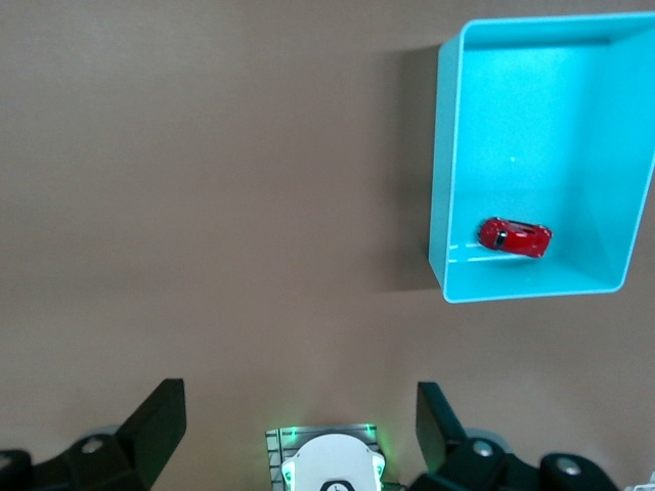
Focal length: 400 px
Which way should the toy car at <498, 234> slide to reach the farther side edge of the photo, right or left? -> left
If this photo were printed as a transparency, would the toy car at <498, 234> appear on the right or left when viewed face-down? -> left
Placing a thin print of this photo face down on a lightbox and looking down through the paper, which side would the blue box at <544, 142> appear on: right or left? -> left
